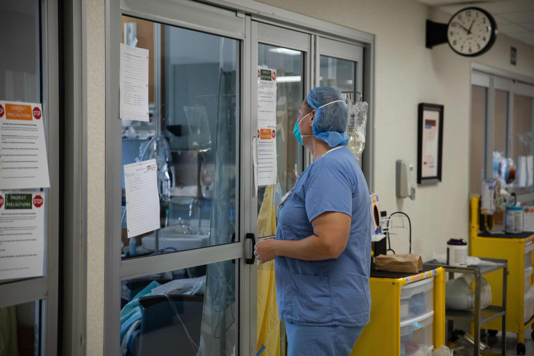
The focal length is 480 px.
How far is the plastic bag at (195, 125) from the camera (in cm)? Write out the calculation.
Edge pixels: (196, 105), (203, 151)
Actual span: about 22.9 cm
Span in the image = sqrt((203 - 196)^2 + (151 - 105)^2) = 47 px
Distance = focal length * actual span / span in the image = 480 * 22.9 / 47 = 233.9 cm
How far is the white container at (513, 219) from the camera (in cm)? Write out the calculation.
Edge pixels: (513, 205), (513, 233)
Actual span: about 23.8 cm
Span in the image = 233 - 205 = 28 px
Distance = focal length * actual span / span in the image = 480 * 23.8 / 28 = 408.0 cm
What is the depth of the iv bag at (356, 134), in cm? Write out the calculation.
Edge pixels: (361, 101), (357, 159)
Actual span: about 32.1 cm
Span in the image = sqrt((361 - 357)^2 + (159 - 101)^2) = 58 px
Distance = focal length * actual span / span in the image = 480 * 32.1 / 58 = 265.7 cm
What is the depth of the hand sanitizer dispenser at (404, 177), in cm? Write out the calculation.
Edge pixels: (403, 160), (403, 197)
Actual span: about 26.6 cm
Span in the image = 197 - 160 = 37 px
Distance = focal length * actual span / span in the image = 480 * 26.6 / 37 = 345.1 cm
